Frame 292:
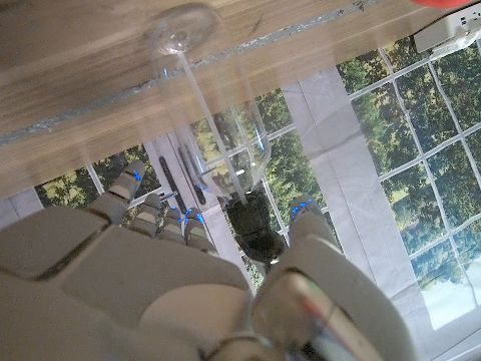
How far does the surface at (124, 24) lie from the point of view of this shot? approximately 12.6 cm
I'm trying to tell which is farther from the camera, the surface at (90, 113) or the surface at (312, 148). the surface at (312, 148)
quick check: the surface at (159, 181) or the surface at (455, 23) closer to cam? the surface at (159, 181)
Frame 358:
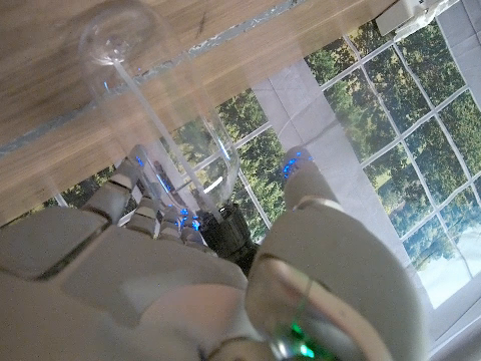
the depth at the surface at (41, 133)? approximately 17.1 cm
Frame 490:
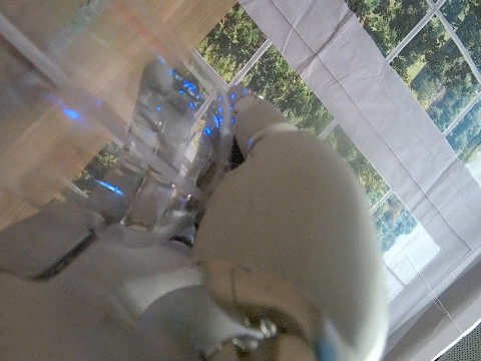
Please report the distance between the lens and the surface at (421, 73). approximately 51.7 cm
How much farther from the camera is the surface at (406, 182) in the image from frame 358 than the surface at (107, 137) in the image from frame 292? 30.4 cm
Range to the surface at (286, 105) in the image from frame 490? approximately 46.1 cm
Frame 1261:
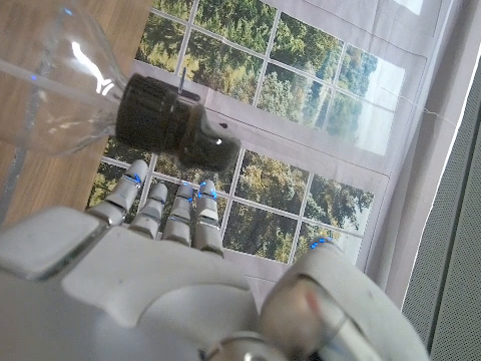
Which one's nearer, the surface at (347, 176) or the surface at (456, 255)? the surface at (347, 176)
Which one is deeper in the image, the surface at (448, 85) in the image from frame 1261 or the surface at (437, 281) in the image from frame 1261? the surface at (437, 281) in the image from frame 1261
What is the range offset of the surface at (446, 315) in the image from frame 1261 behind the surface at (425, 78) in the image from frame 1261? approximately 41.7 cm
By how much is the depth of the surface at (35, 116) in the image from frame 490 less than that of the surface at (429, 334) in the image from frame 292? 45.8 cm
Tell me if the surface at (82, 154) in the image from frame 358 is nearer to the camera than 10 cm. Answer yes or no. no
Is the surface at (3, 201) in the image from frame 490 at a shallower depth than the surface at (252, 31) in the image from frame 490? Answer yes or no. yes
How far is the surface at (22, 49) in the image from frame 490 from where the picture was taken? approximately 11.7 cm
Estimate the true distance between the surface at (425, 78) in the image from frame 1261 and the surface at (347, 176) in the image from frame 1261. approximately 34.7 cm
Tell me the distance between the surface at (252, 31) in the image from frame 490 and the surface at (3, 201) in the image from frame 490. approximately 44.8 cm
